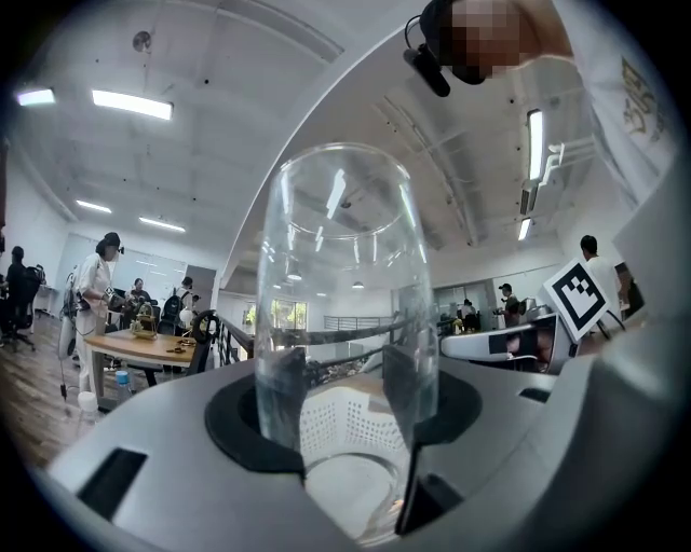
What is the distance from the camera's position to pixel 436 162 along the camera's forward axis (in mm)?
2128

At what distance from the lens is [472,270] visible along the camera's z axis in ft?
15.637

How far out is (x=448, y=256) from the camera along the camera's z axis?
212.90 inches

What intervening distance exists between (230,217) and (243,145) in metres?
2.346

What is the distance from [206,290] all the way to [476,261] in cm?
866.8

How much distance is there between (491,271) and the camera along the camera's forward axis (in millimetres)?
4277

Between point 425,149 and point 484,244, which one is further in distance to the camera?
point 484,244

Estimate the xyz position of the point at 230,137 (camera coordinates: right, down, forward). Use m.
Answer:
(-1.804, -2.150, 1.816)

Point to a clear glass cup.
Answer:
(346, 271)

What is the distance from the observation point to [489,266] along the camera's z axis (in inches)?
170.82

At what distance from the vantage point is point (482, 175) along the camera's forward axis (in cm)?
220.9

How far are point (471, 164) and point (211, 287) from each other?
271.12 inches

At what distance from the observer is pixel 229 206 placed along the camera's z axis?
3.395m

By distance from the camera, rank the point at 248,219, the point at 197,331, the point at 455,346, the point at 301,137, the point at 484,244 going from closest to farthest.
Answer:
1. the point at 455,346
2. the point at 197,331
3. the point at 301,137
4. the point at 248,219
5. the point at 484,244

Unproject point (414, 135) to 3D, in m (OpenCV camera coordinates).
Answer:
(0.928, -1.833, 1.690)

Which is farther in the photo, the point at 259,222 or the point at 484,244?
the point at 484,244

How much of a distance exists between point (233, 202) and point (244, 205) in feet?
0.893

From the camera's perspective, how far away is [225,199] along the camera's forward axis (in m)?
3.166
